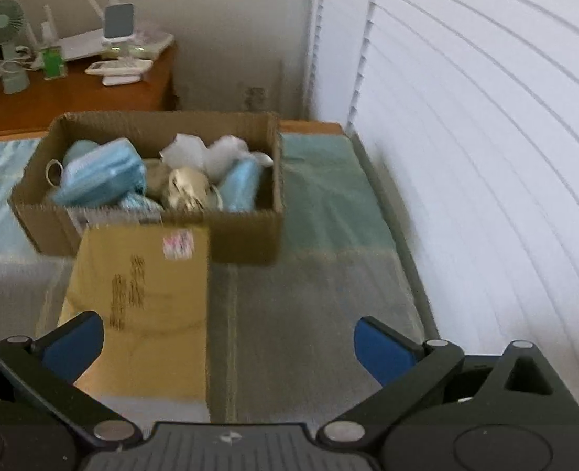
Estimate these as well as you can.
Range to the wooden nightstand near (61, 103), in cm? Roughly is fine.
60
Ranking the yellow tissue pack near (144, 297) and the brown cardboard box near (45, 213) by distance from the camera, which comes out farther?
brown cardboard box
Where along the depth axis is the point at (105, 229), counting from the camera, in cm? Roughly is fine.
26
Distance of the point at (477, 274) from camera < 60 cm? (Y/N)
Y
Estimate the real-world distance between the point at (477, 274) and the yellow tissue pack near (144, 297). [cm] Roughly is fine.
23
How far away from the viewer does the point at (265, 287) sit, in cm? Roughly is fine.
31
